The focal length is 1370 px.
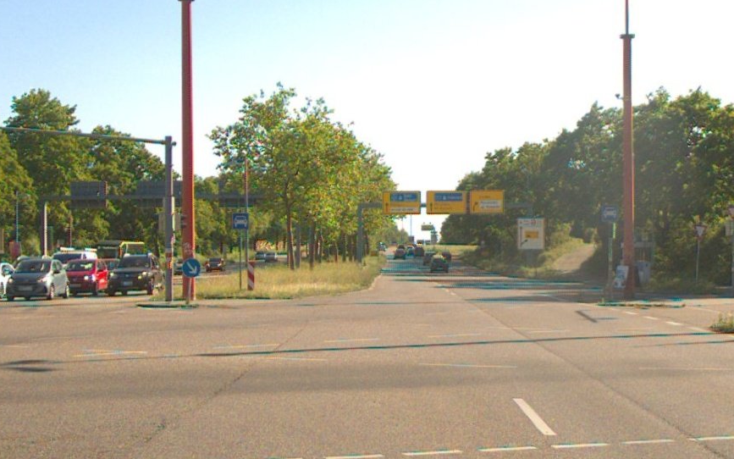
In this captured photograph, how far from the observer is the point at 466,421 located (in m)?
13.2

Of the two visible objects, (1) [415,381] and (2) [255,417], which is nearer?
(2) [255,417]

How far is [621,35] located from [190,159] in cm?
1860

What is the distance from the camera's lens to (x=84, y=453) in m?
11.1

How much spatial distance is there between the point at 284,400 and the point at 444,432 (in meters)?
3.15

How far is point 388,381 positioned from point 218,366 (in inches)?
131

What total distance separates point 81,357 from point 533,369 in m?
6.89

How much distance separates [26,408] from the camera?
14.1 metres

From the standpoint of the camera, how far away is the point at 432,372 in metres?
18.6

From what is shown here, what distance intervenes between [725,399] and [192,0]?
3581 centimetres

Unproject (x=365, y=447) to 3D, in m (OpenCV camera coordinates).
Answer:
(-0.01, 1.74, 11.40)

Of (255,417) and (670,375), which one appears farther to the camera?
(670,375)

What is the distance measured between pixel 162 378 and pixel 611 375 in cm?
601

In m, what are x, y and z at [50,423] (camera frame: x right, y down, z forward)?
(-3.00, 1.75, 12.97)

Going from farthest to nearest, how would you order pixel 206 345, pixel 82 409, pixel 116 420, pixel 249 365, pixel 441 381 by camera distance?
pixel 206 345
pixel 249 365
pixel 441 381
pixel 82 409
pixel 116 420

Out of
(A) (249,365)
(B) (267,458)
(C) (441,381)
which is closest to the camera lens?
(B) (267,458)

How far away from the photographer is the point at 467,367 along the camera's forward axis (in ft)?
63.6

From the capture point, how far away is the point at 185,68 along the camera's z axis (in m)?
48.1

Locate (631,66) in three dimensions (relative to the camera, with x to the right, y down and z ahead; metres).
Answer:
(10.67, -6.27, 55.00)

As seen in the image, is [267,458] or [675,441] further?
[675,441]

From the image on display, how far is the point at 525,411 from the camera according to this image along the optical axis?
13.9 meters

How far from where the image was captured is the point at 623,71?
54.9 m

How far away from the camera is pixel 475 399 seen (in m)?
15.1
